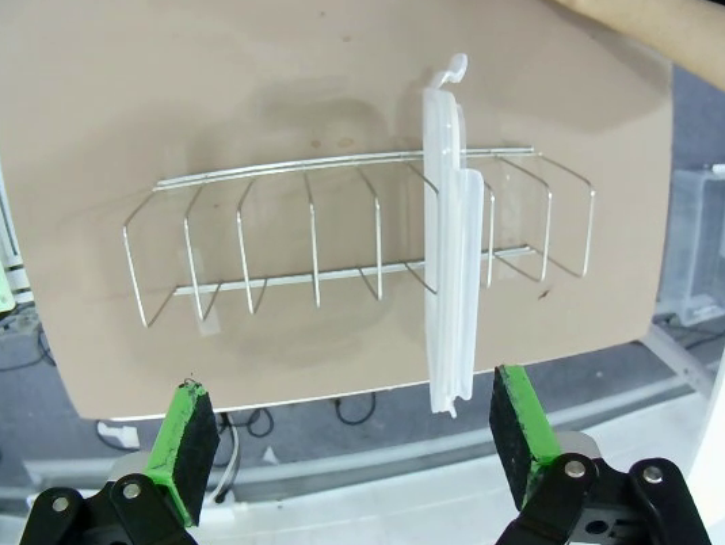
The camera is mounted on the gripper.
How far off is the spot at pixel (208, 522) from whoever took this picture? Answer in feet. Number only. 4.7
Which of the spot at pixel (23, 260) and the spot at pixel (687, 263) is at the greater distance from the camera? spot at pixel (687, 263)
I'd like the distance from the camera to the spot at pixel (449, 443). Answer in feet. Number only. 5.4
